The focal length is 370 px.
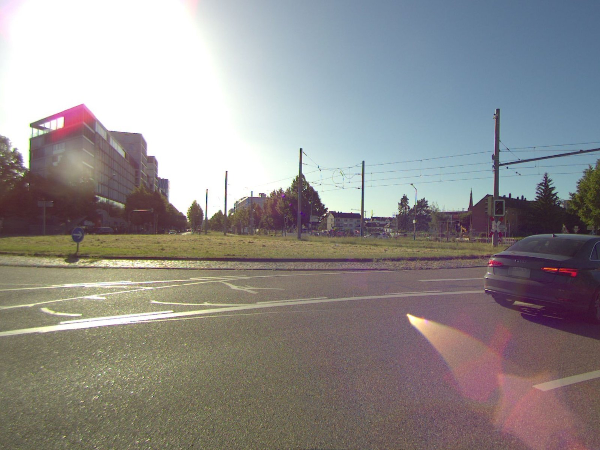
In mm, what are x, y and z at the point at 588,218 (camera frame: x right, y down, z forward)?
(38082, -893, 46695)

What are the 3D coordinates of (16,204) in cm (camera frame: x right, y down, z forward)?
(-3850, -272, 5259)

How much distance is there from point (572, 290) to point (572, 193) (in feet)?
161

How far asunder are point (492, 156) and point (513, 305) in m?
18.5

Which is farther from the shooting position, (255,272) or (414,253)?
(414,253)

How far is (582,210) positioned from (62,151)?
7516cm

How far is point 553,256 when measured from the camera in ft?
17.9

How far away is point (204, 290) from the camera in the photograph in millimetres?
7743

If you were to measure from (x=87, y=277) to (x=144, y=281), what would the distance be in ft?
5.08

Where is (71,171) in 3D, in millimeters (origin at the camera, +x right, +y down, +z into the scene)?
(-35091, -7949, 59115)

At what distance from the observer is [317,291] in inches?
304

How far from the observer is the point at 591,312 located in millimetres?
6347

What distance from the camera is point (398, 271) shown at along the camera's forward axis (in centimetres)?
1146

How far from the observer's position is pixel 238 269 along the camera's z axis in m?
11.0

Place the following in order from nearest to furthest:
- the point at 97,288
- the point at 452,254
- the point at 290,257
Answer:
the point at 97,288, the point at 290,257, the point at 452,254

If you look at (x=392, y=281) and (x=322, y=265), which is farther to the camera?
(x=322, y=265)

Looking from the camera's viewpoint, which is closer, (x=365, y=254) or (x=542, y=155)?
(x=365, y=254)

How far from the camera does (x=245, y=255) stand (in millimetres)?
13591

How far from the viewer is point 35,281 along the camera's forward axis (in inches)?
336

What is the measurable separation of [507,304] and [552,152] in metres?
18.3

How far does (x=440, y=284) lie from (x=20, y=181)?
58.9m

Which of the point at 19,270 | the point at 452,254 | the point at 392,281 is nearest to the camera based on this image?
the point at 392,281

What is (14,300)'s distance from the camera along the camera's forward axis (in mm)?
6716
